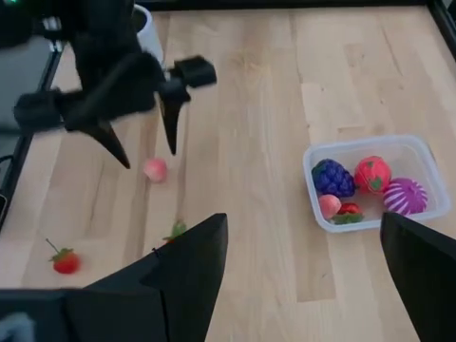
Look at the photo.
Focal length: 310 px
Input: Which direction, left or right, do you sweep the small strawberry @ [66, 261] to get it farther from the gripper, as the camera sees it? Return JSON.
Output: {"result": "left"}
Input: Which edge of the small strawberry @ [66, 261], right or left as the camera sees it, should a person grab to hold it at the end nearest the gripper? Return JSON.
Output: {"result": "right"}
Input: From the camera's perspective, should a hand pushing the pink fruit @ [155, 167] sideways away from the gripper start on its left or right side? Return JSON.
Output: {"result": "right"}
